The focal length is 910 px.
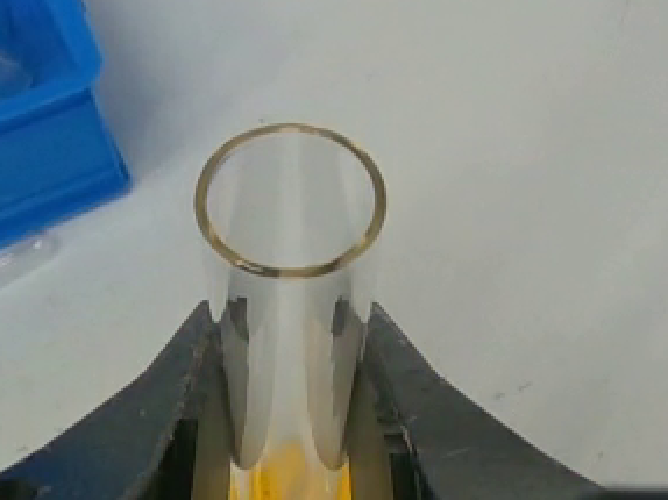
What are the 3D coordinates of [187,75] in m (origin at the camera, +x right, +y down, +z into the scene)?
(-0.075, -0.090, 0.462)

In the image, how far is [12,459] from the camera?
0.362 m

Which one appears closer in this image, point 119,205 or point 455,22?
point 119,205

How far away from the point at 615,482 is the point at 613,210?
0.413 ft

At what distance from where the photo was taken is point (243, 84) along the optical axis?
45.9 cm

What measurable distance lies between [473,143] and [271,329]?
343mm

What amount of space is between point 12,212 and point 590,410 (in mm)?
258

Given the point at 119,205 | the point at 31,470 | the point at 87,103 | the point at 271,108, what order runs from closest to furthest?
the point at 31,470
the point at 87,103
the point at 119,205
the point at 271,108

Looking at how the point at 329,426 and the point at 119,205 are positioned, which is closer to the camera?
the point at 329,426

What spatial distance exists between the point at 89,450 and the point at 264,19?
42.0cm

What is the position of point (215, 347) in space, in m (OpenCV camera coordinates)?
(-0.016, 0.013, 0.121)

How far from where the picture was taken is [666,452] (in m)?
0.363

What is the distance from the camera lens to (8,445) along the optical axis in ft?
1.197

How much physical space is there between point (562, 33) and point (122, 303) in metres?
0.262

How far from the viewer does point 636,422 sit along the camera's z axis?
0.369 meters

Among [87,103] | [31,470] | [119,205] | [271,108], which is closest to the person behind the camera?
[31,470]

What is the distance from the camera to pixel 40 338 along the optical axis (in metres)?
0.389

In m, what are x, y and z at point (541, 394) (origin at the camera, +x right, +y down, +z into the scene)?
(0.084, 0.058, 0.375)

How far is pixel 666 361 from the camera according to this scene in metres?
0.382

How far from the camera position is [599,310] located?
394 millimetres

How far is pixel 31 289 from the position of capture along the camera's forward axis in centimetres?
40.1

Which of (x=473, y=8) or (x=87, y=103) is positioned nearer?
(x=87, y=103)

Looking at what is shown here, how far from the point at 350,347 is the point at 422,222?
30.5 centimetres
